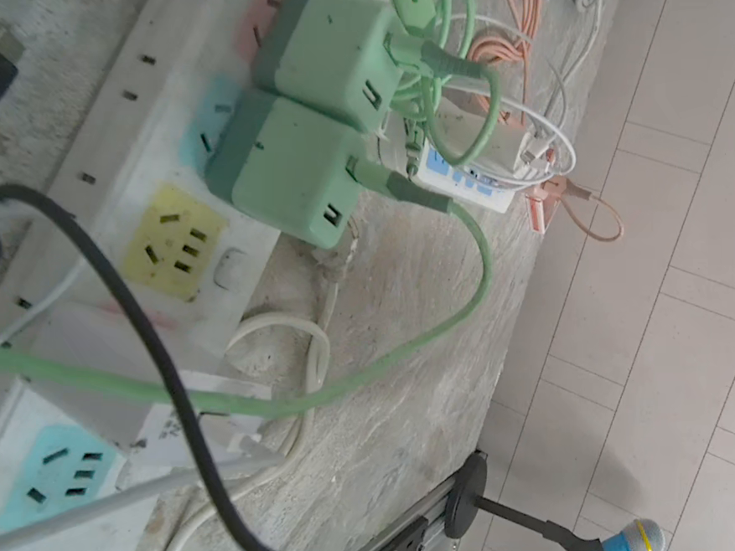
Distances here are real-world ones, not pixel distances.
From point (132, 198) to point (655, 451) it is 76 cm.
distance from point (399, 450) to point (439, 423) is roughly 8 cm
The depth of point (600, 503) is 77 cm.
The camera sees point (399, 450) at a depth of 56 cm.
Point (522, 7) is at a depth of 47 cm.
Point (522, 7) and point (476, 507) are 63 cm apart.
